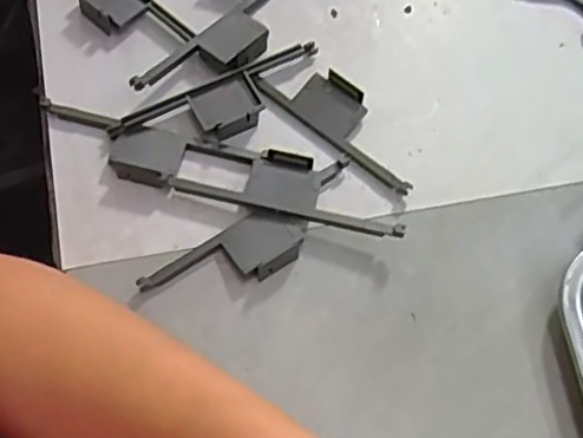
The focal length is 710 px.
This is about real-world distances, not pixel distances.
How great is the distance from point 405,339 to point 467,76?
7.21 inches

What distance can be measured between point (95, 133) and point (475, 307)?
0.794 ft

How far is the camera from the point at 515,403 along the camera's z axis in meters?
0.379

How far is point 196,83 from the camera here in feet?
1.422

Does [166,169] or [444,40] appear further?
[444,40]

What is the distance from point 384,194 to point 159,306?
0.145 metres

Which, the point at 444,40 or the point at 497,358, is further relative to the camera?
the point at 444,40

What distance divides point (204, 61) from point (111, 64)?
6.3 cm

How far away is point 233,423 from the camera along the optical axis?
0.261 meters

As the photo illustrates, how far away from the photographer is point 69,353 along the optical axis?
0.958ft

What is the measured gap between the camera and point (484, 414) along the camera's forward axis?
14.73 inches

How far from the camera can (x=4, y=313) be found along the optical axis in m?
0.306

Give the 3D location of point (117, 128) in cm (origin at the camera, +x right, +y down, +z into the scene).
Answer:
(-10.4, -5.4, 41.7)

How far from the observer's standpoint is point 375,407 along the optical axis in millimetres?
373

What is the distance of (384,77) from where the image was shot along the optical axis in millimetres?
457

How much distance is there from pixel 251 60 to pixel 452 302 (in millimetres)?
189

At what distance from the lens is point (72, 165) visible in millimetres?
414

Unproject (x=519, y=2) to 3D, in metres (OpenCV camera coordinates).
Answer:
(0.155, -0.147, 0.490)

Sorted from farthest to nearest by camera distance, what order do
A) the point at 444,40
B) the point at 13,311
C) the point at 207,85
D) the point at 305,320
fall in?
the point at 444,40, the point at 207,85, the point at 305,320, the point at 13,311

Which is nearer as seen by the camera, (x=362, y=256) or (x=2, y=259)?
(x=2, y=259)

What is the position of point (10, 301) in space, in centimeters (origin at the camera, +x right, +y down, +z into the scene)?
(-12.5, 3.7, 31.0)

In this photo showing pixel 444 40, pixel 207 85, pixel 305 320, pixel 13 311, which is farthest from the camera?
pixel 444 40

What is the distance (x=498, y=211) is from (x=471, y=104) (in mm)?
75
